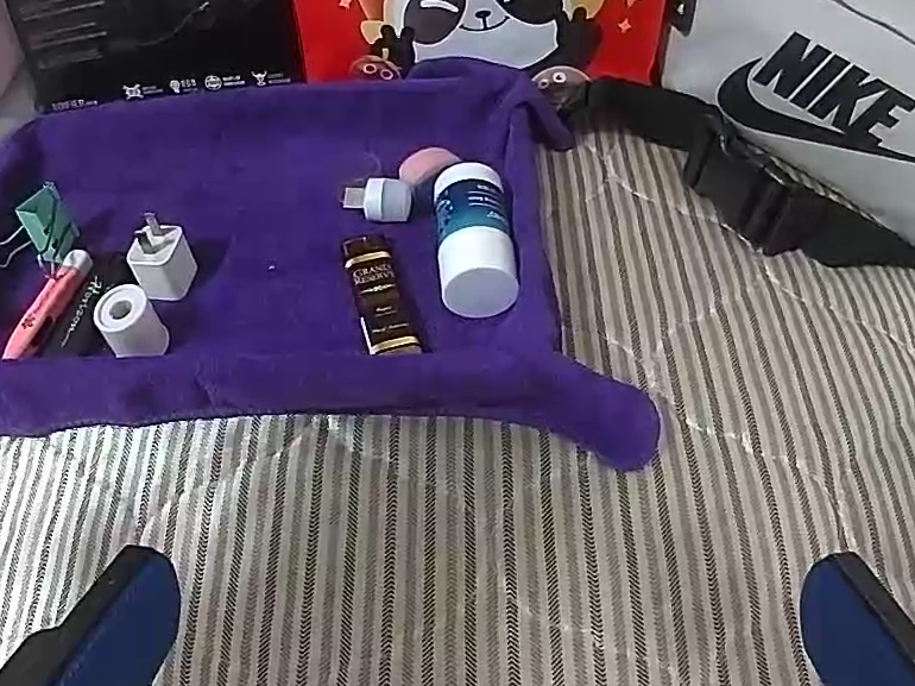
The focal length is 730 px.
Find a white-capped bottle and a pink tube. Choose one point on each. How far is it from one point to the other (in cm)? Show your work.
White-capped bottle: pixel (473, 238), depth ~ 33.1 cm
Pink tube: pixel (42, 309), depth ~ 33.5 cm
Offset across the image ~ 23.2 cm
Depth offset = 33.5 - 33.1 = 0.4 cm
Total distance = sqrt(offset across the image**2 + depth offset**2) = sqrt(23.2**2 + 0.4**2) = 23.2 cm
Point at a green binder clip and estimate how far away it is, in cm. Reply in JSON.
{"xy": [45, 224], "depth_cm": 35.0}
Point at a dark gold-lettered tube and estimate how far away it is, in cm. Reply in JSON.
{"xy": [378, 295], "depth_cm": 34.3}
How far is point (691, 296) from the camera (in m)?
0.363
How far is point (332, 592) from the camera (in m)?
0.269
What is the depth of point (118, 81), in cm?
44.3
